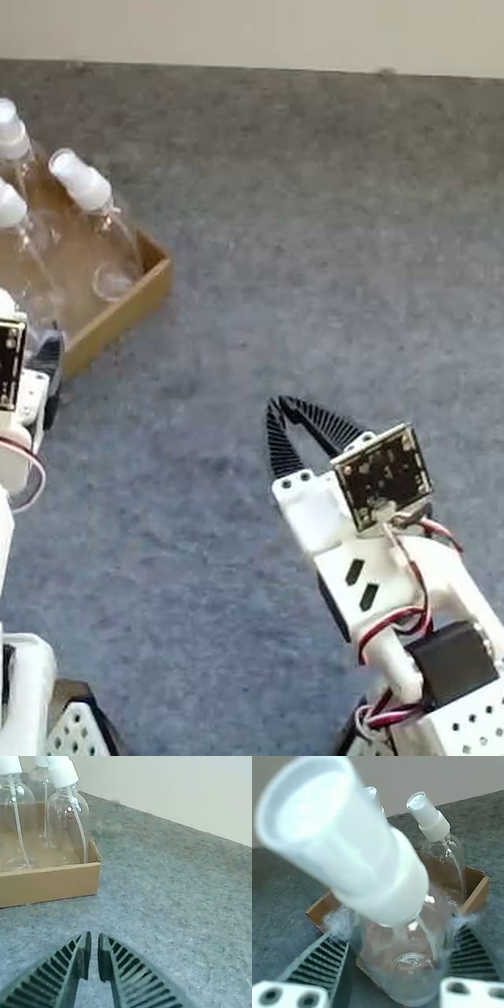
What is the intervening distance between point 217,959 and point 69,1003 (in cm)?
19.6

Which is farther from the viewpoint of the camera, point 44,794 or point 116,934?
point 44,794

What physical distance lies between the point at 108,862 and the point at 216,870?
141 mm

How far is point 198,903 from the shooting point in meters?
0.320

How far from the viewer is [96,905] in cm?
29.4

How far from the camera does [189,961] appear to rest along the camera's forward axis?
0.841ft

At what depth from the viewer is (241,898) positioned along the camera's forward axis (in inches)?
13.30

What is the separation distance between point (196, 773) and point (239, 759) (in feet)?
0.189

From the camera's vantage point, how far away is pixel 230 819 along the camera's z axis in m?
0.420

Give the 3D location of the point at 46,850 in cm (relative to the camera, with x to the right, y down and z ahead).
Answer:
(-10.0, -3.9, 35.7)

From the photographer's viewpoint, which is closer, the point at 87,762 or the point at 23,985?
the point at 23,985

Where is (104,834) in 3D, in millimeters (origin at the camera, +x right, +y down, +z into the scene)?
(-30, -69, 414)

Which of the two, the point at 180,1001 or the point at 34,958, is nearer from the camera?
the point at 180,1001

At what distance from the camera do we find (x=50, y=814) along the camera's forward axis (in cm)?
27.2

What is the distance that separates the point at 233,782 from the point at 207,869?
12.4 centimetres

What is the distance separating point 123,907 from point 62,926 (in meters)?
0.068

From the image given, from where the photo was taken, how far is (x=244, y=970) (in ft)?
0.845

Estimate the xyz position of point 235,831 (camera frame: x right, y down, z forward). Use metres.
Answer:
(0.159, -0.074, 0.426)

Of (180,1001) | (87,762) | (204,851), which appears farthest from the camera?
(87,762)

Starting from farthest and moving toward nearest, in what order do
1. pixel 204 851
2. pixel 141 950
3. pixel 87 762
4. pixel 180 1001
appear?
pixel 87 762, pixel 204 851, pixel 141 950, pixel 180 1001

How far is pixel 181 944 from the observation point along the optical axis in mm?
271

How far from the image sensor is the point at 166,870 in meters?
0.362

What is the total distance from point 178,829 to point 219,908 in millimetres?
178
